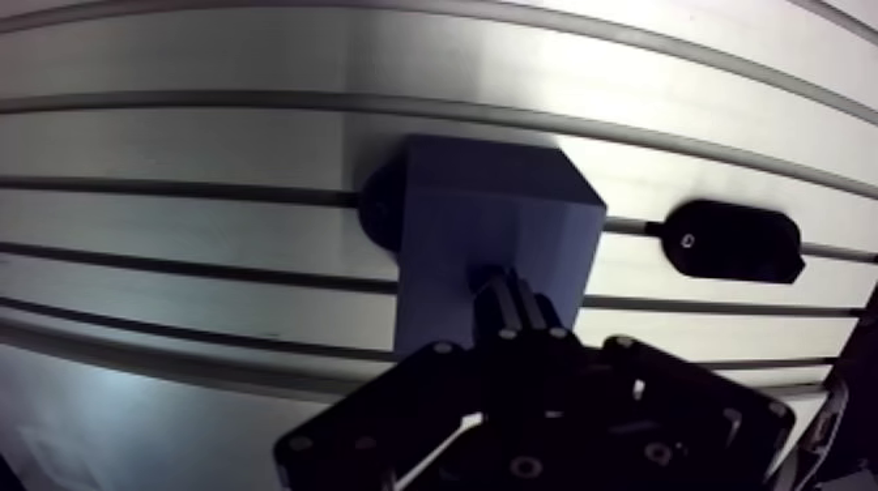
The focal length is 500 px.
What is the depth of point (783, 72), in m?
0.212
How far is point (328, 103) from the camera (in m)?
0.232
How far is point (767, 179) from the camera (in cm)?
24.0
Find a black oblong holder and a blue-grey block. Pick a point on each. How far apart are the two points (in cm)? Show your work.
Black oblong holder: at (727, 240), depth ≈ 23.7 cm
Blue-grey block: at (504, 206), depth ≈ 17.6 cm
Offset in the image plane ≈ 13.8 cm
Depth offset = 23.7 - 17.6 = 6.1 cm
Straight-line distance = √(offset in the image plane² + depth offset²) = √(13.8² + 6.1²) = 15.1 cm
